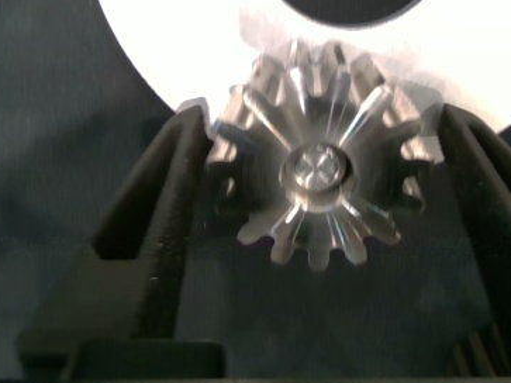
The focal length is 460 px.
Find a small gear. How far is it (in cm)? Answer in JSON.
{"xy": [321, 155], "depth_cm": 10.6}
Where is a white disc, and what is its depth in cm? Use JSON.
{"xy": [490, 40], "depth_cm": 11.9}
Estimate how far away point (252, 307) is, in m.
0.17
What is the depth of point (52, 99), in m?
0.14
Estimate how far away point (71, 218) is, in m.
0.16
